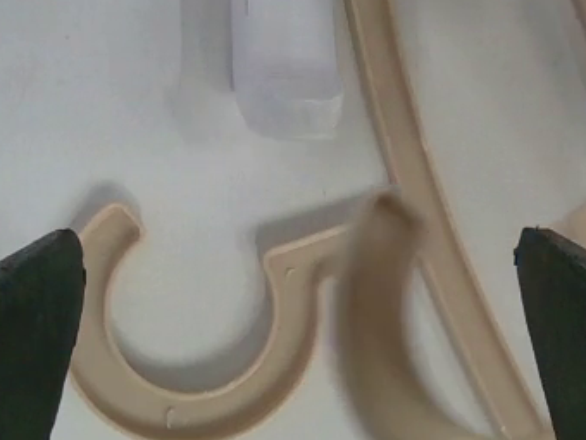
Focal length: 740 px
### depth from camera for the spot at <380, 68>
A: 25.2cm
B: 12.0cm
A

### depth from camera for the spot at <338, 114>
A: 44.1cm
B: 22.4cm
B

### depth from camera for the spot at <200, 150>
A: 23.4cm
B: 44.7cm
A

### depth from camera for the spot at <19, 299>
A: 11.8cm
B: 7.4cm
A

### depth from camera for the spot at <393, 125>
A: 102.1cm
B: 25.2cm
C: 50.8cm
B

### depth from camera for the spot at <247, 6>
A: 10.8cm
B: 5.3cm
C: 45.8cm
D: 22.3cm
D

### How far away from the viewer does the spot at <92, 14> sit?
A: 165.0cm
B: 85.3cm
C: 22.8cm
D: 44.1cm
C

